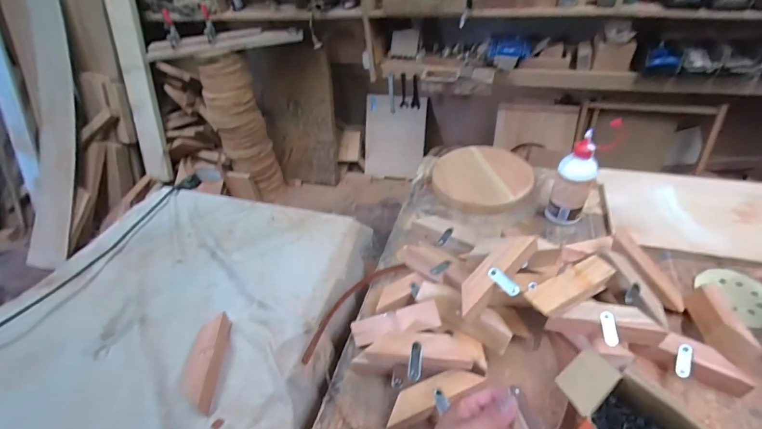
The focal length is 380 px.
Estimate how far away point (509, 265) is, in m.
0.580
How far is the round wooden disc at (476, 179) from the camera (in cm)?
95.6
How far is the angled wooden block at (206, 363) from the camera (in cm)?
62.5
